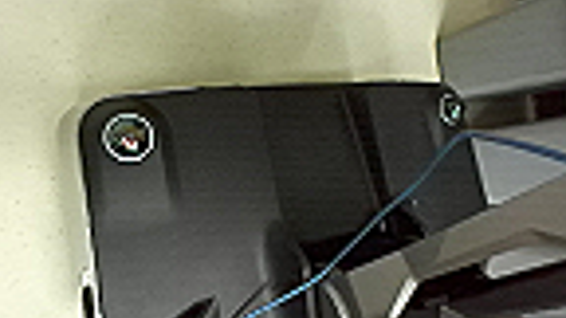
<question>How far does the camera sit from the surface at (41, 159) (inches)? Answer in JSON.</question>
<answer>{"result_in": 23.2}</answer>
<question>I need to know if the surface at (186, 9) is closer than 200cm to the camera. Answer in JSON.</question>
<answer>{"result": true}</answer>
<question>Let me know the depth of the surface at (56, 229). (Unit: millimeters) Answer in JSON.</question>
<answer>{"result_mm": 590}</answer>
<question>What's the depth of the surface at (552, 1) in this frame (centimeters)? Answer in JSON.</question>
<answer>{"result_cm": 82.8}</answer>
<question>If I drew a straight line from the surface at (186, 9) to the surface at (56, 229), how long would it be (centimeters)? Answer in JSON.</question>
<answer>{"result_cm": 48.9}</answer>
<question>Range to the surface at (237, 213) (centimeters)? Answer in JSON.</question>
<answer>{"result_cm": 43.5}</answer>
